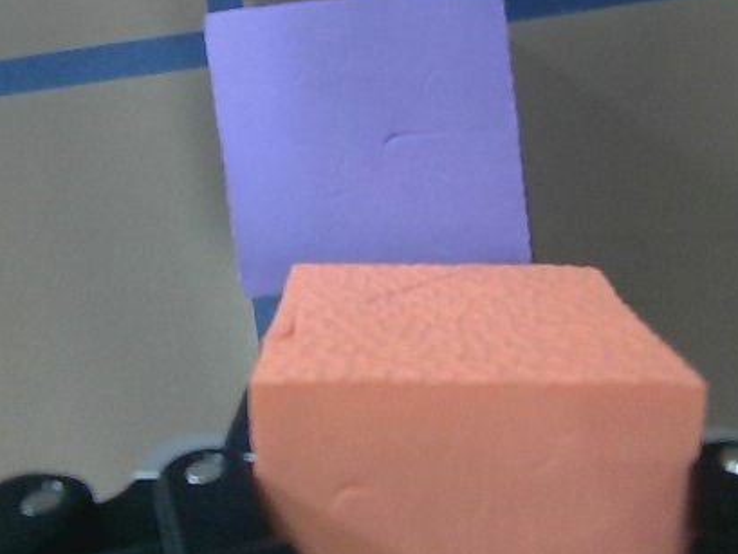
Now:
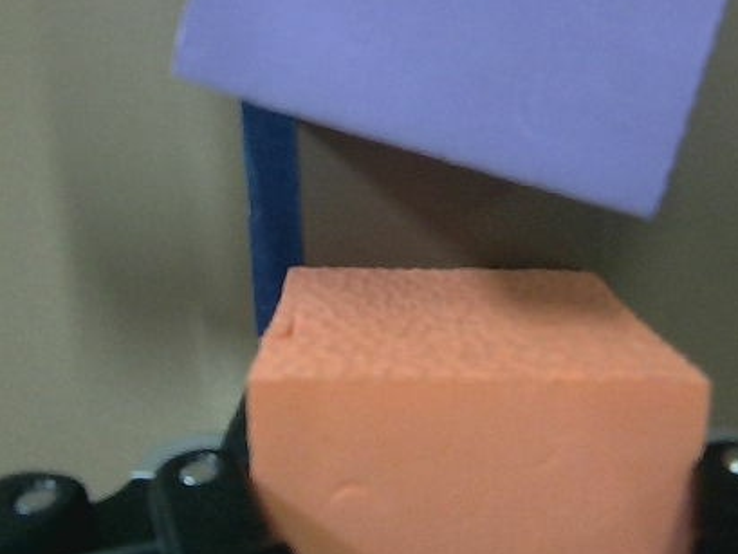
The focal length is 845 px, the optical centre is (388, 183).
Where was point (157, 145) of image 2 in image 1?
[186, 255]
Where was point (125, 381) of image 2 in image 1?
[176, 419]
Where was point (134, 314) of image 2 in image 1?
[179, 372]
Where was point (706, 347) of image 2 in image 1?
hidden
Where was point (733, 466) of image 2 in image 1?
on the gripper
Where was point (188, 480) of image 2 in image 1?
on the gripper
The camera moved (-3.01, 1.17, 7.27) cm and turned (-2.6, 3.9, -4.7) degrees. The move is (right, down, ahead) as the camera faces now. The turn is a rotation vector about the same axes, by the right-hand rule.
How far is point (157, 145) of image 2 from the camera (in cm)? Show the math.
In image 1: (186, 255)
Lens distortion: small
Corrected for the turn = (186, 255) rotated by (2.6, -3.9, 4.7) degrees = (121, 198)
Shift in y = 198 - 145 = 53 px
Pixels from centre = 198 - 183 = 15 px
Depth = (focal length × move down - pixels from centre × move ahead) / shift = (845 × 1.17 - 15 × 7.27) / 53 = (988.65 - 109.05) / 53 = 879.6 / 53 = 16.6 cm
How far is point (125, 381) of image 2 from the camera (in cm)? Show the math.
In image 1: (176, 419)
Lens distortion: small
Corrected for the turn = (176, 419) rotated by (2.6, -3.9, 4.7) degrees = (99, 362)
Shift in x = 99 - 125 = -26 px
Pixels from centre = 99 - 388 = -289 px
Depth = (focal length × move right - pixels from centre × move ahead) / shift = (845 × (-3.01) - (-289) × 7.27) / (-26) = (-2543.45 - (-2101.03)) / (-26) = -442.42 / (-26) = 17.0 cm
